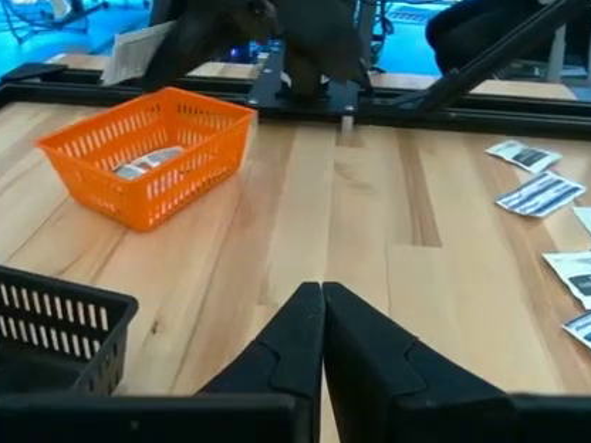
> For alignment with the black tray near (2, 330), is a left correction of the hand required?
yes
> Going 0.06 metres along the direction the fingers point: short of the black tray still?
yes
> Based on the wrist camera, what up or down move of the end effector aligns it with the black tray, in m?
down: 0.095
